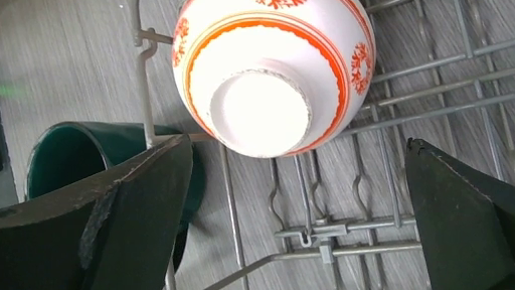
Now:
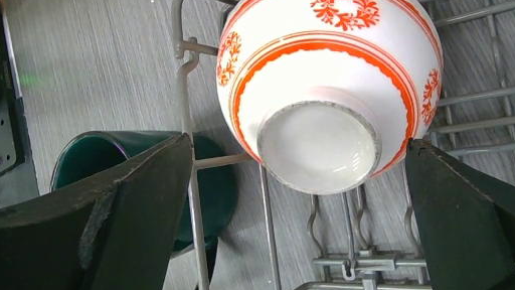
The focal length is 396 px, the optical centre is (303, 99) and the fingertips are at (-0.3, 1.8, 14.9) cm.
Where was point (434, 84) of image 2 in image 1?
[361, 55]
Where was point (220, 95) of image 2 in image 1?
[176, 76]
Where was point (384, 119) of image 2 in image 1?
[316, 85]
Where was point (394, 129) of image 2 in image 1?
[327, 95]
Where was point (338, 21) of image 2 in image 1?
[270, 2]
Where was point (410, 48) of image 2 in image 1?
[336, 23]
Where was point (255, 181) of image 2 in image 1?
[221, 166]
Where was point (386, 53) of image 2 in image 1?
[313, 28]
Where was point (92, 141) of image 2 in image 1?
[64, 132]
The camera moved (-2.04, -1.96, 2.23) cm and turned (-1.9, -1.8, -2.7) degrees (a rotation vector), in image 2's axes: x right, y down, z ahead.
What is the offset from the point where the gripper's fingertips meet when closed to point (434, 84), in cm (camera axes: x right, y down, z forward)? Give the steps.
In image 1: (361, 55)
Lens distortion: small
With the camera's turn undone = (361, 55) rotated by (1.9, 1.8, 2.7) degrees = (376, 44)
Shift in x = 376 − 434 = -58 px
Pixels from centre = 376 − 303 = 73 px
Depth = (focal length × move right − pixels from centre × move ahead) ÷ shift = (396 × (-2.04) − 73 × 2.23) ÷ (-58) = (-807.84 − 162.79) ÷ (-58) = -970.63 ÷ (-58) = 16.7 cm
Right of the camera = (x − centre x) × depth ÷ focal length = (434 − 303) × 16.7 ÷ 396 = 5.5 cm
Down from the camera = (y − centre y) × depth ÷ focal length = (84 − 99) × 16.7 ÷ 396 = -0.6 cm
Offset = (right, down, depth) − fingertips = (5.5, -0.6, 16.7) − (-0.3, 1.8, 14.9) = (5.8, -2.4, 1.8) cm
Between the fingers? no
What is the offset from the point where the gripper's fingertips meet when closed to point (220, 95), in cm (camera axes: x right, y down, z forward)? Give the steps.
In image 1: (176, 76)
Lens distortion: small
With the camera's turn undone = (176, 76) rotated by (1.9, 1.8, 2.7) degrees = (191, 57)
Shift in y = 57 − 95 = -38 px
Pixels from centre = 57 − 99 = -42 px
Depth = (focal length × move down − pixels from centre × move ahead) ÷ shift = (396 × (-1.96) − (-42) × 2.23) ÷ (-38) = (-776.16 − (-93.66)) ÷ (-38) = -682.5 ÷ (-38) = 18.0 cm
Right of the camera = (x − centre x) × depth ÷ focal length = (220 − 303) × 18.0 ÷ 396 = -3.8 cm
Down from the camera = (y − centre y) × depth ÷ focal length = (95 − 99) × 18.0 ÷ 396 = -0.2 cm
Offset = (right, down, depth) − fingertips = (-3.8, -0.2, 18.0) − (-0.3, 1.8, 14.9) = (-3.5, -2.0, 3.1) cm
Between the fingers? no
